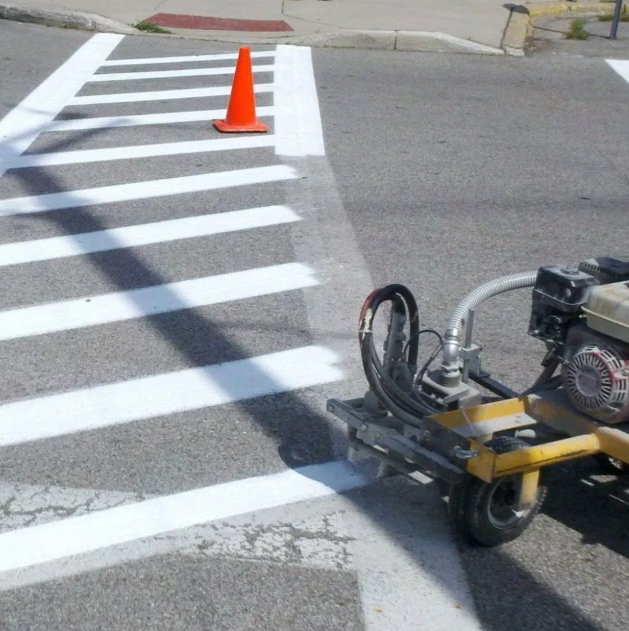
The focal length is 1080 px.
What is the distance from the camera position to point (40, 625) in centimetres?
325

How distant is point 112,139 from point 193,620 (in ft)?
20.4

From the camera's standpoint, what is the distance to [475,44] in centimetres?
1301

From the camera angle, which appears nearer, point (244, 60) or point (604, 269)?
point (604, 269)

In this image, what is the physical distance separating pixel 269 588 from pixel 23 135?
248 inches

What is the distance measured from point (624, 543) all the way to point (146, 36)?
1099 cm

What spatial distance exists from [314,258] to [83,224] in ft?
5.17

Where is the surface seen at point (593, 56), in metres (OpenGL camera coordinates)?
(3.35, 3.11, -12.94)

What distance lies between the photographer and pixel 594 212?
7375mm

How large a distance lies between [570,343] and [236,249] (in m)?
3.11

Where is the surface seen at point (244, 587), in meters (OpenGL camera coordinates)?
(-0.22, -0.87, -3.46)

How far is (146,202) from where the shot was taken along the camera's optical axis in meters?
7.37

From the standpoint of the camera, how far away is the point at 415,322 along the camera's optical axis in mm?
4266

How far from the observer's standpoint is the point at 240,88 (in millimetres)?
9185

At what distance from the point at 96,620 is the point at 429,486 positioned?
4.60 ft

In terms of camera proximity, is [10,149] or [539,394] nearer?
[539,394]

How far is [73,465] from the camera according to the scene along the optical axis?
4.17 metres

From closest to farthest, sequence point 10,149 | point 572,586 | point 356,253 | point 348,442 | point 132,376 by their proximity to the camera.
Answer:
point 572,586 → point 348,442 → point 132,376 → point 356,253 → point 10,149

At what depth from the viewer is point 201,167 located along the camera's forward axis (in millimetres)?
8218

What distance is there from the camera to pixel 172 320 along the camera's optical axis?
5543 mm

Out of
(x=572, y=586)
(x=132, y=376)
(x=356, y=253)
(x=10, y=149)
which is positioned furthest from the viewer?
(x=10, y=149)

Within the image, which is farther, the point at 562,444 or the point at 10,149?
the point at 10,149

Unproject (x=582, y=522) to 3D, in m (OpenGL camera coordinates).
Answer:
(0.97, -0.75, -3.92)
